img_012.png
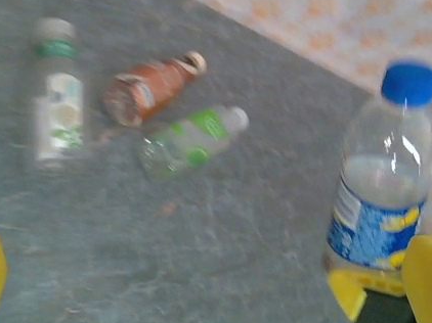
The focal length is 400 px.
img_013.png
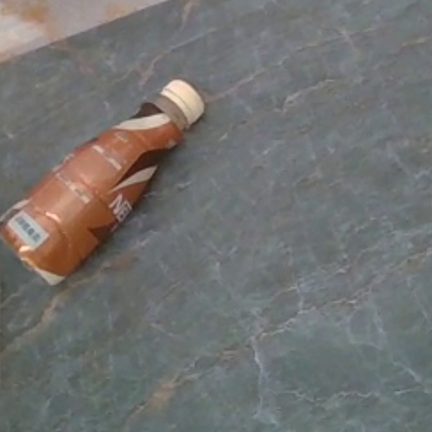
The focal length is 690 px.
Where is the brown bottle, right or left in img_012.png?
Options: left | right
left
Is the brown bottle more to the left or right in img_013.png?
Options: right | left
left
